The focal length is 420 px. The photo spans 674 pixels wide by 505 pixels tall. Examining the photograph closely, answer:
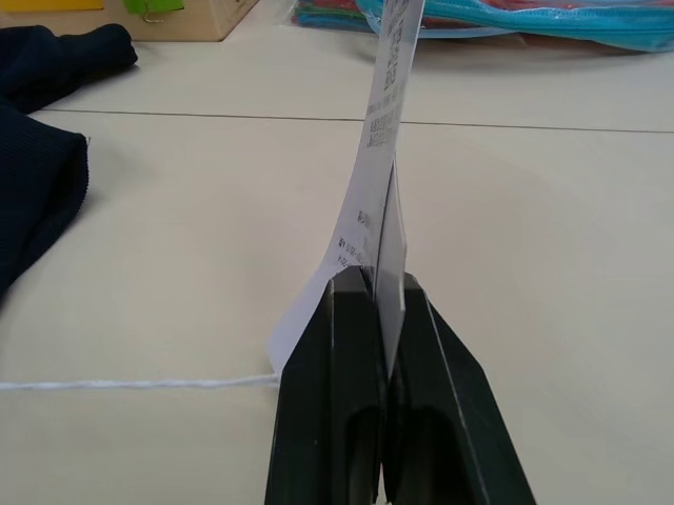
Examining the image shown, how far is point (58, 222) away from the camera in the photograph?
0.204m

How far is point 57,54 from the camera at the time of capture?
0.296 m

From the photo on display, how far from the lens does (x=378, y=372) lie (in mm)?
63

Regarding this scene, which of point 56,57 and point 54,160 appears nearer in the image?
point 54,160

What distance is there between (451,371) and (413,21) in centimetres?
6.3

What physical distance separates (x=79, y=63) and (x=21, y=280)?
196 millimetres

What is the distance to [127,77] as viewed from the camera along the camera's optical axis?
0.362 meters

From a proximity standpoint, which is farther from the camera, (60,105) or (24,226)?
(60,105)

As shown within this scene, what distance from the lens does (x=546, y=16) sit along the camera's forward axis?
28.5cm

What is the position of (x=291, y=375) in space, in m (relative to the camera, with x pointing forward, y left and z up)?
(0.063, 0.006, -0.019)

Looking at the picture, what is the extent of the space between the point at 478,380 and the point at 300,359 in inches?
1.09

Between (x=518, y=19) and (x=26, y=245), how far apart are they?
330 millimetres

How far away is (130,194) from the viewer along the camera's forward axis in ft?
0.783

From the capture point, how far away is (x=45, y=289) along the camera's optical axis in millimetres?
197

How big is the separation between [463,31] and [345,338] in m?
0.305

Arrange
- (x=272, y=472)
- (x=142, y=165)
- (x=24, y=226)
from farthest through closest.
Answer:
(x=142, y=165)
(x=24, y=226)
(x=272, y=472)

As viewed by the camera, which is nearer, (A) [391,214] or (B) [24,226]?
(A) [391,214]

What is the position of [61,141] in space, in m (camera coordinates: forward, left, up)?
(0.205, 0.135, 0.056)

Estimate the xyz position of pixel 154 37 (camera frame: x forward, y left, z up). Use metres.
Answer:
(0.380, 0.164, 0.200)

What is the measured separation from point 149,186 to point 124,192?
0.014 metres

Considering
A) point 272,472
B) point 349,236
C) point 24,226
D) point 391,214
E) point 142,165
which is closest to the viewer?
point 272,472

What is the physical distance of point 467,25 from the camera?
0.309 meters

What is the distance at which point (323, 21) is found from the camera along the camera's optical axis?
15.20 inches
